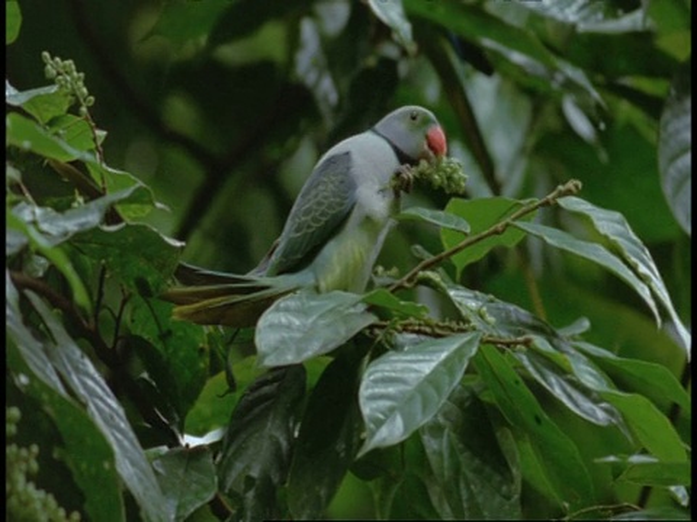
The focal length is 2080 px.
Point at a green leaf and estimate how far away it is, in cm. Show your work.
Pixel: (678, 148)
Edge pixels: (680, 225), (689, 60)
Apparent size = √((689 − 680)² + (225 − 60)²) = 165 px
True size ≈ 14.1 cm
Depth = focal length × true size / apparent size = 2080 × 14.1 / 165 = 177.7 cm
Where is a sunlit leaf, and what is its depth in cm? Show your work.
Pixel: (630, 254)
Edge pixels: (578, 197), (690, 347)
Apparent size = √((690 − 578)² + (347 − 197)²) = 187 px
True size ≈ 12.4 cm
Depth = focal length × true size / apparent size = 2080 × 12.4 / 187 = 137.9 cm
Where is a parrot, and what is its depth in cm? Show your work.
Pixel: (321, 225)
Edge pixels: (199, 324), (440, 126)
Apparent size = √((440 − 199)² + (324 − 126)²) = 312 px
True size ≈ 23.0 cm
Depth = focal length × true size / apparent size = 2080 × 23.0 / 312 = 153.3 cm
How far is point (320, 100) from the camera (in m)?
2.227
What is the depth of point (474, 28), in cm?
202.4
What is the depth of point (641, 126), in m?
2.335
